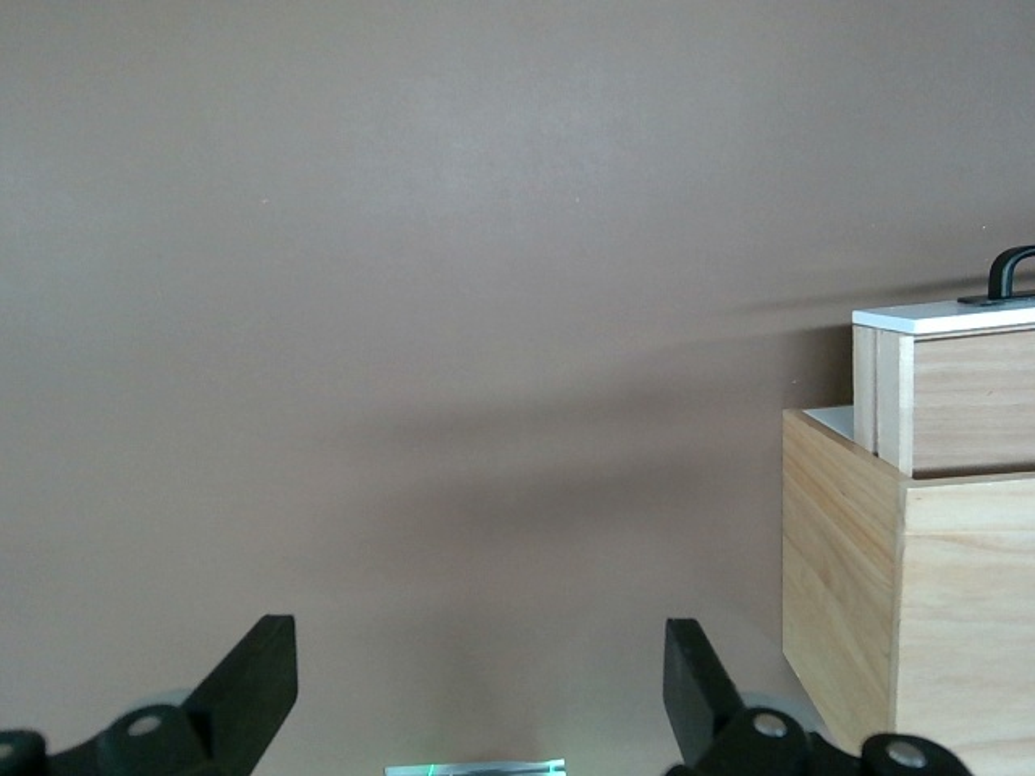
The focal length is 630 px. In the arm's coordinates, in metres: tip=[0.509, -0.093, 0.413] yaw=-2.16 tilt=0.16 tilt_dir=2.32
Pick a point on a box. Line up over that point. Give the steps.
Box: at (911, 573)
Where the gripper would land: (528, 351)
Offset right in the picture: about 0.244 m
Offset up in the picture: about -0.105 m
Picture right, in the arm's axes = (cos(yaw), sin(yaw)) = (cos(-2.16), sin(-2.16)) = (-0.556, -0.831)
Picture up, in the arm's axes = (-sin(yaw), cos(yaw)) = (0.831, -0.556)
Move = offset right * picture right + offset up * picture up = 0.244 * (-0.556, -0.831) + (-0.105) * (0.831, -0.556) = (-0.223, -0.144) m
Target = tip + move = (0.509, -0.093) + (-0.223, -0.144) = (0.286, -0.237) m
Distance to move = sqrt((-0.223)^2 + (-0.144)^2) = 0.265 m
Lined up before moving (within 0.02 m)? 0.265 >= 0.02, so no
